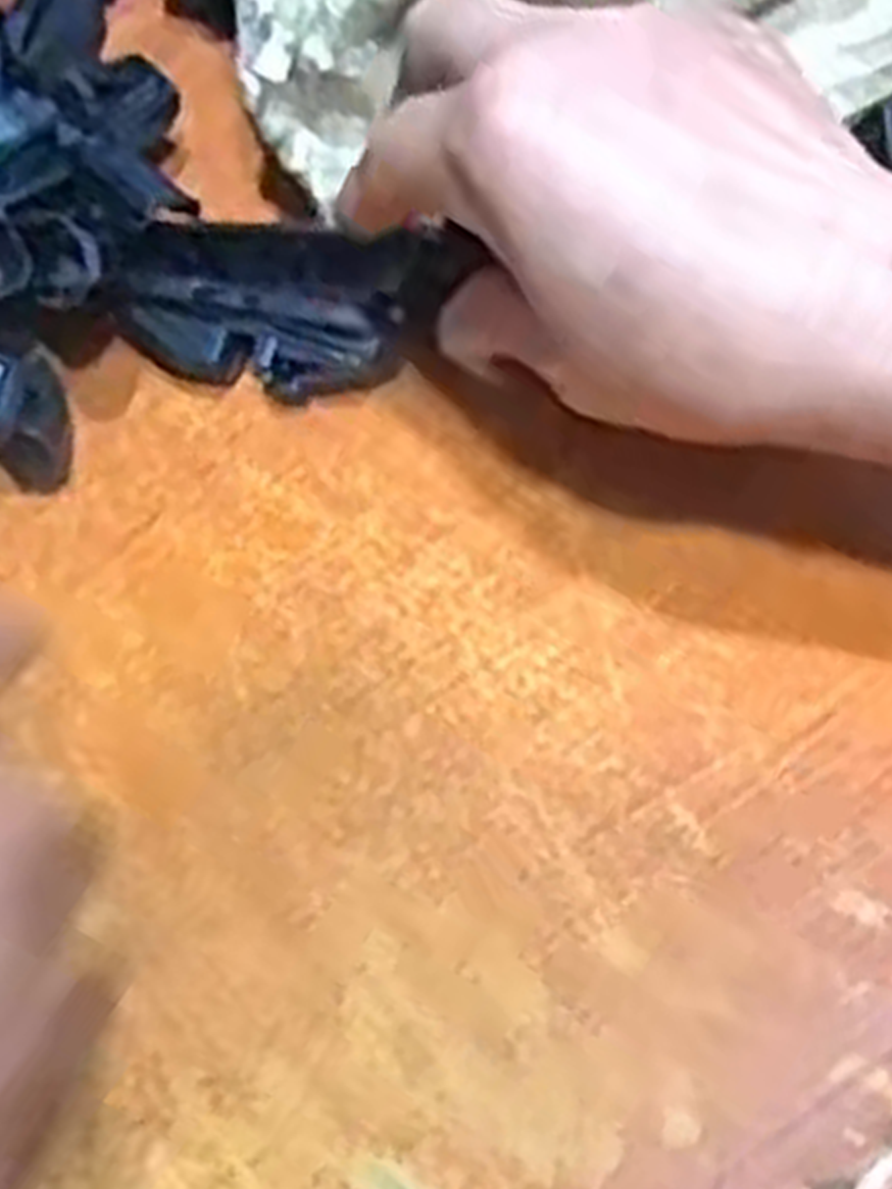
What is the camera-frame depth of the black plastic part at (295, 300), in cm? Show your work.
Edge pixels: (116, 255), (484, 265)
True size parallel to the image plane ≈ 9.1 cm
Apparent size = √((484 - 116)² + (265 - 255)²) = 368 px
Focal length ≈ 1620 px
Depth = focal length · true size / apparent size = 1620 · 9.1 / 368 = 40.1 cm
